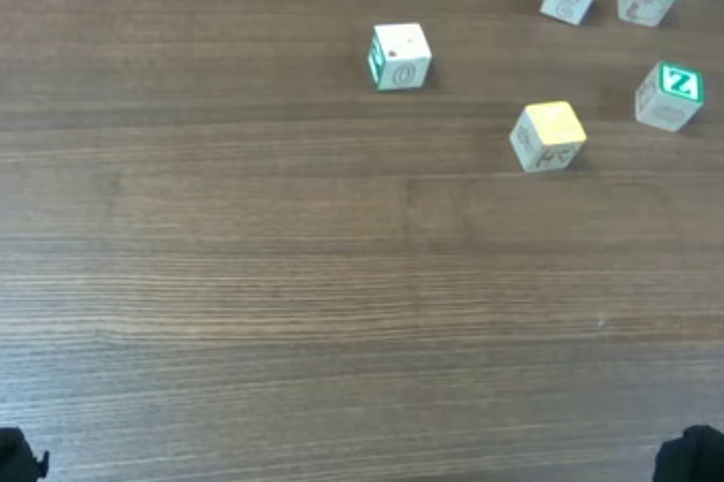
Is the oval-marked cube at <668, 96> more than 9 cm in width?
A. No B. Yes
A.
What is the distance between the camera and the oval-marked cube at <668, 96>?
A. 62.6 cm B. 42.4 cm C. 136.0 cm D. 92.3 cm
B.
